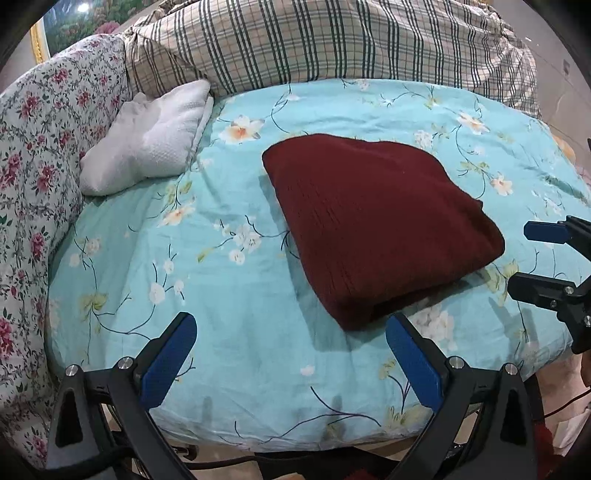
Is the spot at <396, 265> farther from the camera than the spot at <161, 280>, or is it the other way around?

spot at <161, 280>

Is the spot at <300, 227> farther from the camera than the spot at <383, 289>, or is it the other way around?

spot at <300, 227>

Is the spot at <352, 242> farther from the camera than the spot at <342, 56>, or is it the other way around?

spot at <342, 56>

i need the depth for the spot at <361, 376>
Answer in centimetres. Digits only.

17.3

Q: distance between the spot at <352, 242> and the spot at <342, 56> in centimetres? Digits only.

56.4

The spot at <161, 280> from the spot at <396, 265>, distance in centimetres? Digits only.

26.5

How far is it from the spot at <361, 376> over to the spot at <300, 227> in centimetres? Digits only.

14.9

